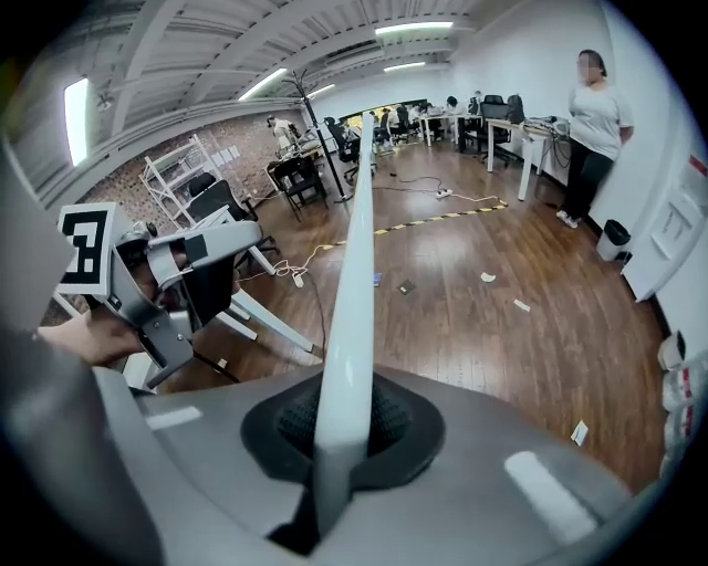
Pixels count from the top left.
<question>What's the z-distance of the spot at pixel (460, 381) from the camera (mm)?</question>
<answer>approx. 608 mm</answer>
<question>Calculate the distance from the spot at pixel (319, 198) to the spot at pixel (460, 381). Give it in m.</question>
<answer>approx. 2.879 m</answer>
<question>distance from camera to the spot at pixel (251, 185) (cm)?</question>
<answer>approx. 368.0 cm</answer>
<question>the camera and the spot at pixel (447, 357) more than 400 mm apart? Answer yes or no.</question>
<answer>yes</answer>
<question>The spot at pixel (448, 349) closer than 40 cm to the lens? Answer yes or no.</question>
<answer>no</answer>
